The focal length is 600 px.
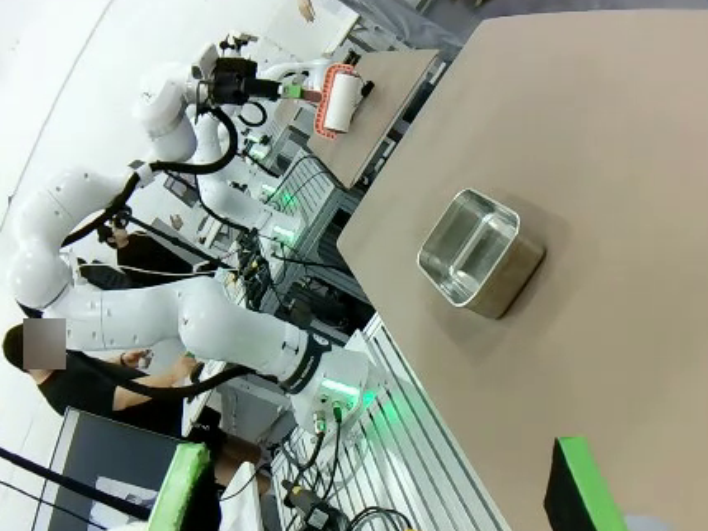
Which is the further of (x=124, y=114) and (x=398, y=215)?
(x=124, y=114)

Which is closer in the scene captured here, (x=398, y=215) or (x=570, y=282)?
(x=570, y=282)

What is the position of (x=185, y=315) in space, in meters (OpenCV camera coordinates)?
(-0.301, 0.087, 1.040)

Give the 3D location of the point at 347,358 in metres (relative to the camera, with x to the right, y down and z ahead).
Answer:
(-0.014, 0.184, 1.179)

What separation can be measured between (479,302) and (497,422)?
0.136 metres

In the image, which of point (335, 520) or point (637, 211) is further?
point (335, 520)

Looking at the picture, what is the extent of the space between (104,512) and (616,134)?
1.171 metres

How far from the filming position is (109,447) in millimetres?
1243

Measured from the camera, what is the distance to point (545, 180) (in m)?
0.732

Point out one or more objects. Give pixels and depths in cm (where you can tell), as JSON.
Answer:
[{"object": "pan", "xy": [481, 249]}, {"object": "roller", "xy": [342, 98], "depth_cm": 104.0}]

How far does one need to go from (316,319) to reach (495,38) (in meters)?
1.888

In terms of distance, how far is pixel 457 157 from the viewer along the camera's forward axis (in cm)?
99.0

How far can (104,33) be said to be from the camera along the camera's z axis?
3.981 meters

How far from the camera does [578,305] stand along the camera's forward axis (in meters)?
0.576

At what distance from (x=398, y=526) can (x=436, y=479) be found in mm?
104

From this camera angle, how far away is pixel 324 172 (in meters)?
2.542

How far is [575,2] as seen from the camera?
2.725m

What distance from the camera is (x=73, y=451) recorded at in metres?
1.184
